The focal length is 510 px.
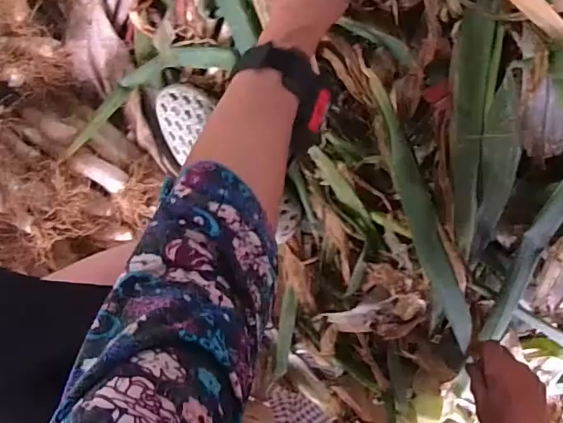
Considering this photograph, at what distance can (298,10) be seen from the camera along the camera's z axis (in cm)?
38.3

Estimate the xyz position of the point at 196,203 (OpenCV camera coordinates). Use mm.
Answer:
(-51, -5, 298)

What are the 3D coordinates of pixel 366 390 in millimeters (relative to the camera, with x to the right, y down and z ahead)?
(110, 244, 653)

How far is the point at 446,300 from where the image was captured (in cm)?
54.4

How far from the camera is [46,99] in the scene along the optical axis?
62.7cm

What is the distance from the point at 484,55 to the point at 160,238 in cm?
33.7

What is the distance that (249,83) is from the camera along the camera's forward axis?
1.178 feet

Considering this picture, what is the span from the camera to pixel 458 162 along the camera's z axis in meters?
0.476

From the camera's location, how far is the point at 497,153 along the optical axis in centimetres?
44.0

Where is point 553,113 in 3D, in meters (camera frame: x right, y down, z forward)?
(0.247, -0.090, 0.410)

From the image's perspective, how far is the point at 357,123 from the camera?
57.2 cm

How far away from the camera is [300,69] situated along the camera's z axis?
37.4 cm

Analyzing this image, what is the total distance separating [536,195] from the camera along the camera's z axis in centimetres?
49.7
